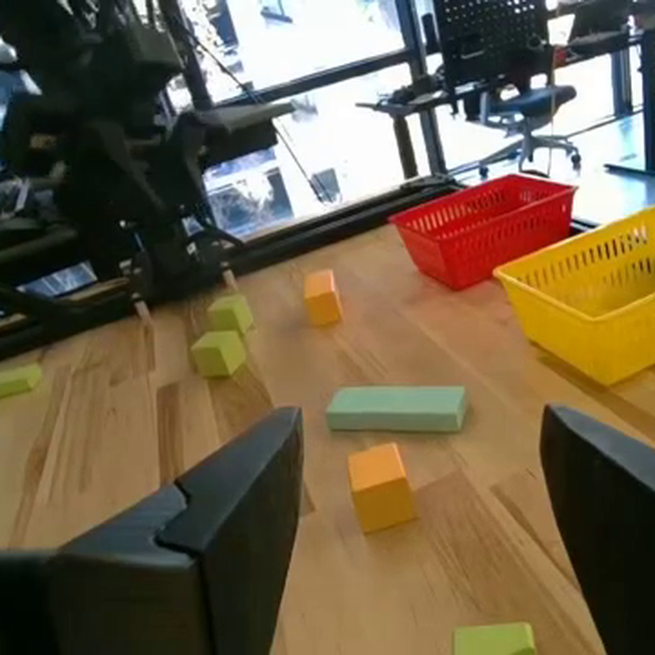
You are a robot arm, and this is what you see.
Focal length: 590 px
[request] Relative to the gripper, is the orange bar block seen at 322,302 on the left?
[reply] yep
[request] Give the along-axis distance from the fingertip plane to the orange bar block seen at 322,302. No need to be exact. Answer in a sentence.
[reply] In the pointing direction, the distance still to close between the jaws and the orange bar block seen at 322,302 is 41 centimetres.
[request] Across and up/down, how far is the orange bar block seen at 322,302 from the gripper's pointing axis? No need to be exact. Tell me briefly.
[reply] Move 6 centimetres left and 11 centimetres down.
